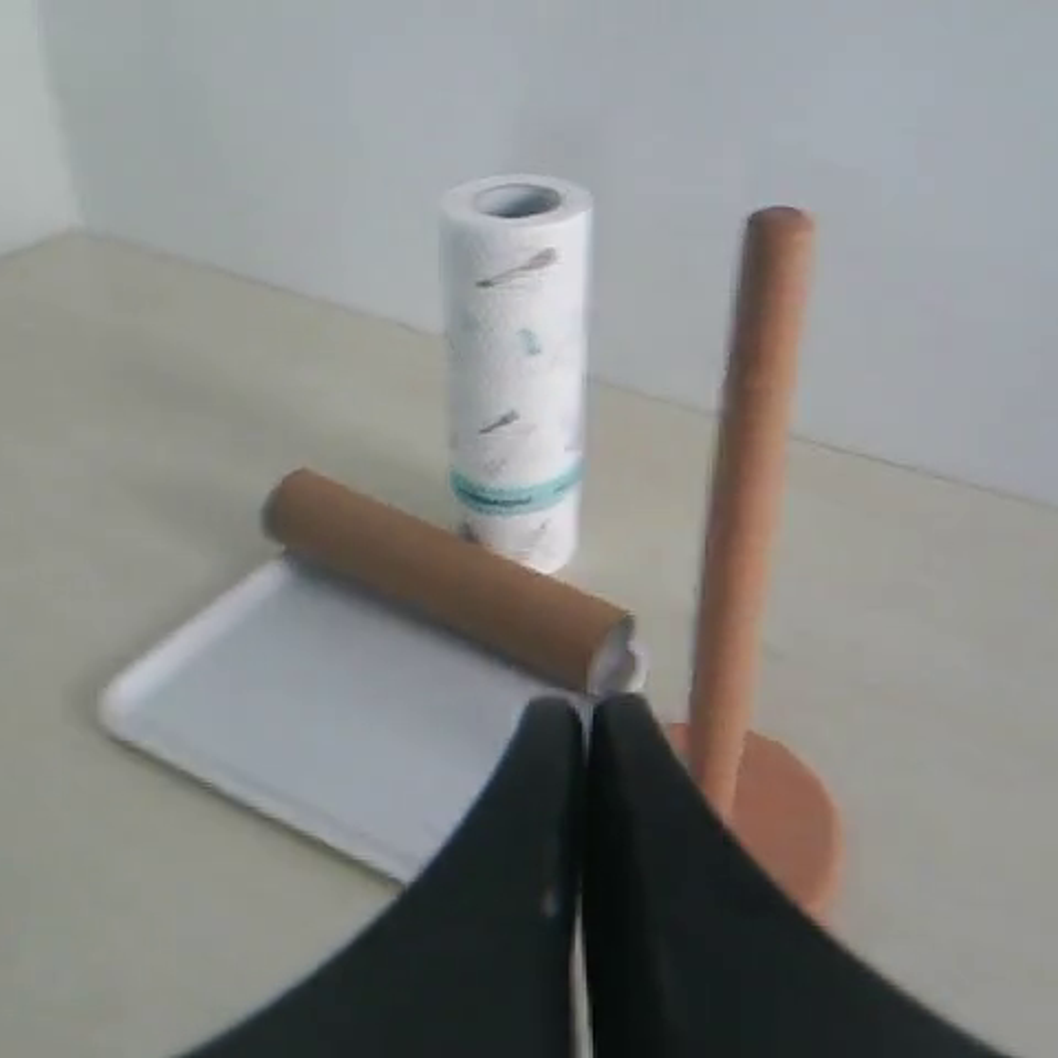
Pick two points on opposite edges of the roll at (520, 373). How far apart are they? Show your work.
Real size: about 7.9 cm
Opposite edges: (450, 373), (585, 373)
Size in pixels = 585 - 450 = 135 px
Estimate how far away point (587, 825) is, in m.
0.10
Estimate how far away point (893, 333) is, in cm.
76.8
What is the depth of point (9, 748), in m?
0.58
